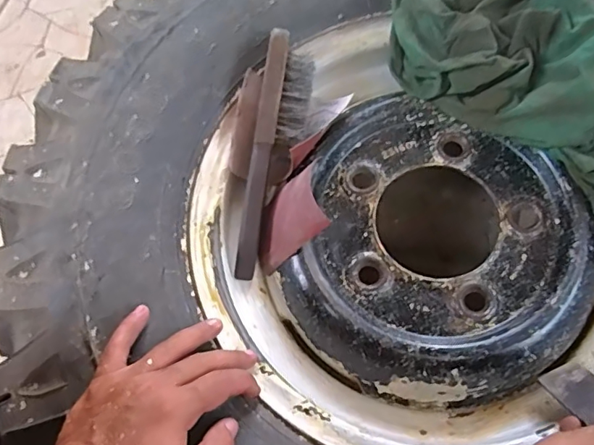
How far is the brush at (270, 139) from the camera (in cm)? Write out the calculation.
Opposite edges: (286, 30), (245, 280)
Physical size across the line of sight ≈ 23.4 cm
Size in pixels = √((286 - 245)² + (280 - 30)²) = 253 px
Focal length ≈ 520 px
Distance from the camera = focal length × physical size / size in pixels = 520 × 23.4 / 253 = 48.1 cm
